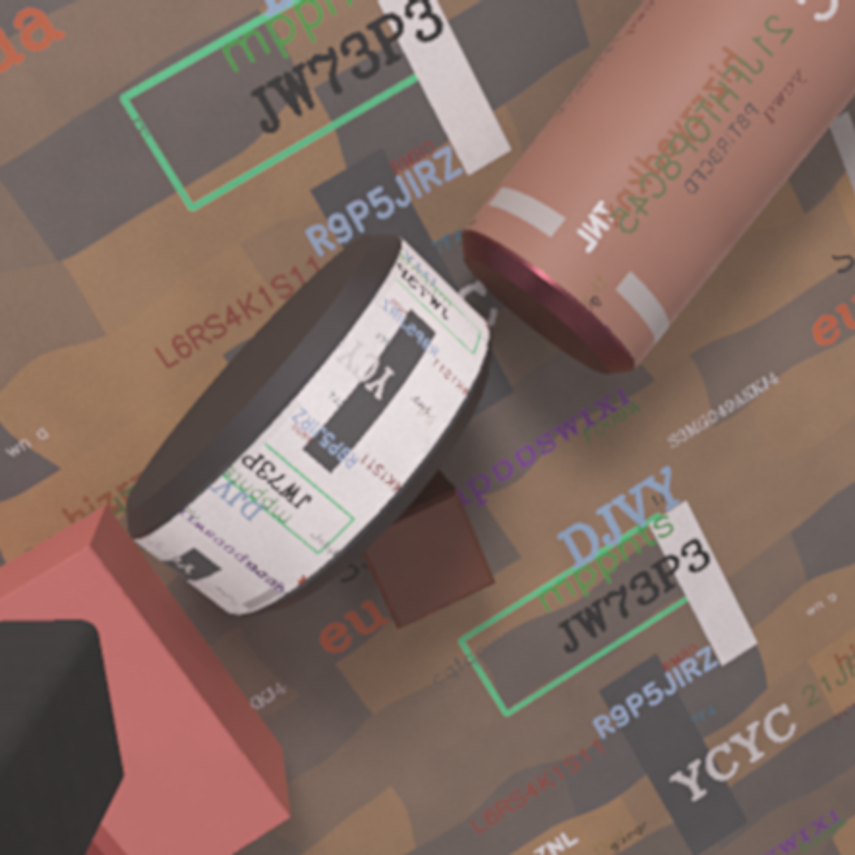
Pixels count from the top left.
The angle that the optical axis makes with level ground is 74°.
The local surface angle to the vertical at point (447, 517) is 90°.
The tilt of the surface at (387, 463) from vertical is 79°.
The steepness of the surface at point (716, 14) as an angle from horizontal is 39°.
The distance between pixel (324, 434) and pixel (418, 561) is 8 centimetres.
